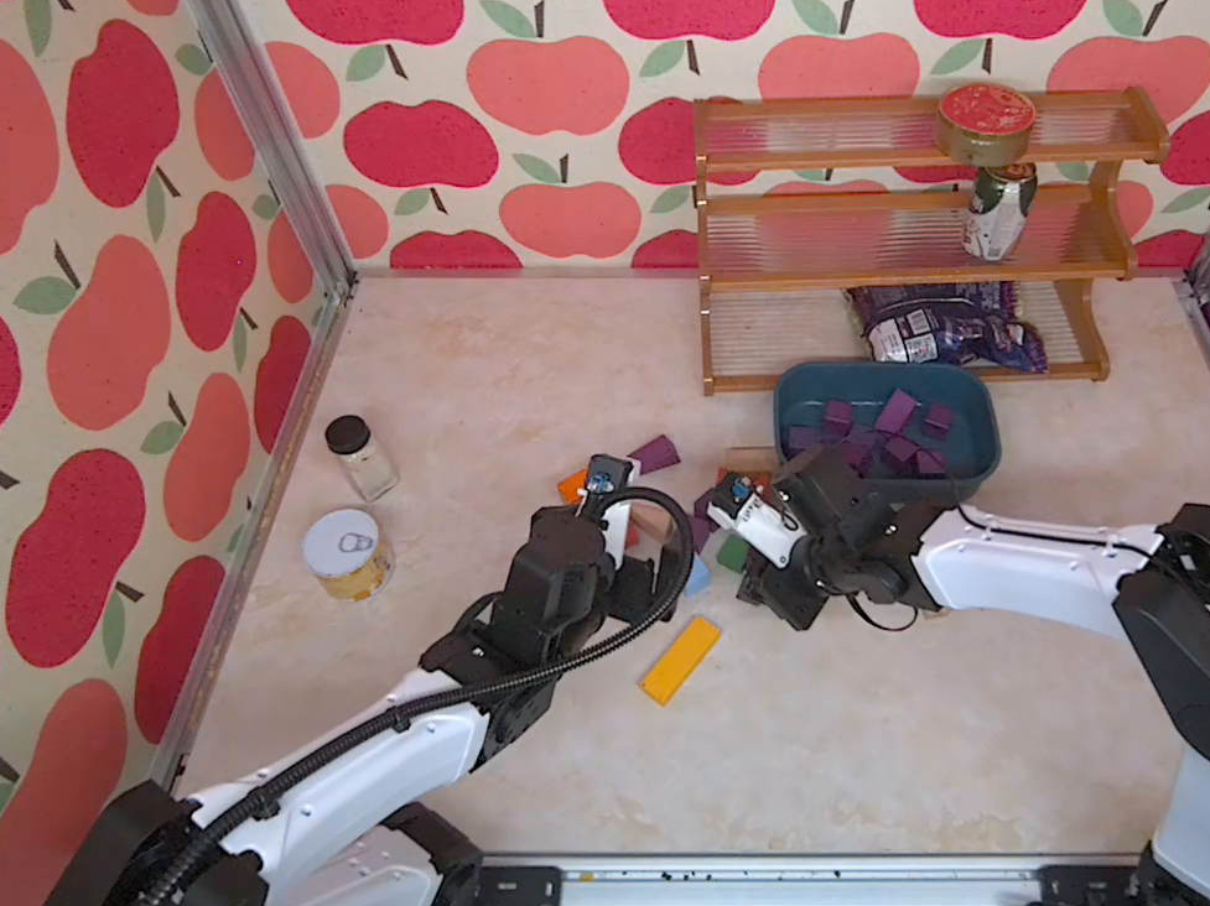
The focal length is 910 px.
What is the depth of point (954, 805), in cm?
81.8
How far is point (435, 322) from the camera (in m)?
1.182
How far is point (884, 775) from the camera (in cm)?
83.2
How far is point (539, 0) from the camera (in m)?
0.985
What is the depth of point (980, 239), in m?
1.005
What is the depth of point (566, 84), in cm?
105.5
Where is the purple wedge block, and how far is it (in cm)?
(658, 454), 103.7 cm
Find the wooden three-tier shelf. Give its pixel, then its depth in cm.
(834, 233), 121.1 cm
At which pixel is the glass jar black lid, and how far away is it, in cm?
(351, 437), 94.6 cm
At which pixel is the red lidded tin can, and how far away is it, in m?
(991, 124), 0.905 m
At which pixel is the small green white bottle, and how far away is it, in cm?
(1001, 201), 96.2 cm
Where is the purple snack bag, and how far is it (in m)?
(899, 323), 1.085 m
